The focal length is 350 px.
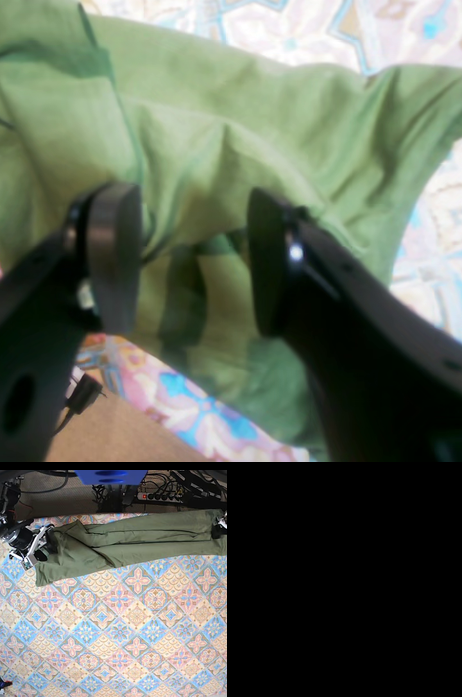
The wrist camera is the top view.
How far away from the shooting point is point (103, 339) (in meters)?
0.20

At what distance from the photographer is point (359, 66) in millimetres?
202

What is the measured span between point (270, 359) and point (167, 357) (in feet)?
0.18

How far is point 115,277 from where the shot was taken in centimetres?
8.5

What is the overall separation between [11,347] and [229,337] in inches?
5.22

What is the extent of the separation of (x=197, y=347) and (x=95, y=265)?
0.11 m

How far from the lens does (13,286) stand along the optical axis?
0.07m

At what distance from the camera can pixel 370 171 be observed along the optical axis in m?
0.16

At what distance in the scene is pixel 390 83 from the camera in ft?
0.53

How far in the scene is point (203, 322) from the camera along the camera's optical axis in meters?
0.18

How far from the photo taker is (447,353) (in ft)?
0.20

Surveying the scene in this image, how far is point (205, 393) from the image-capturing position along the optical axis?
18.7 centimetres

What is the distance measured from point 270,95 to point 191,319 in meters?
0.12

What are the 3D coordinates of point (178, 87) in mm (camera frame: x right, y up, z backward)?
(-29, 79, -190)

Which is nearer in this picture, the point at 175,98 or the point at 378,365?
the point at 378,365

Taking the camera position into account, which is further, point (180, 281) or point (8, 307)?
point (180, 281)

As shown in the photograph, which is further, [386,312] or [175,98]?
[175,98]

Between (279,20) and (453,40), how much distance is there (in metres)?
0.09

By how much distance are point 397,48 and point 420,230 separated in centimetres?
9.9

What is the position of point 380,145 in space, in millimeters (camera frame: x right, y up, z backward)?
(64, 37, -163)

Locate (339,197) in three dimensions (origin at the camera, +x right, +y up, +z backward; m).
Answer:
(0.047, 0.015, -0.163)
